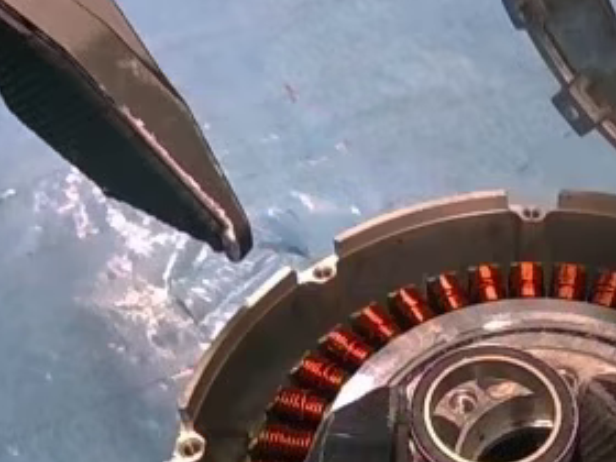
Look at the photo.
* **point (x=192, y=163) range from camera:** 108mm
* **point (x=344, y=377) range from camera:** 112mm
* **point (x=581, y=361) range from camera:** 107mm
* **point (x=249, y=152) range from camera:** 201mm
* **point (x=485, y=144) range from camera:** 194mm
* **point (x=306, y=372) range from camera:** 112mm
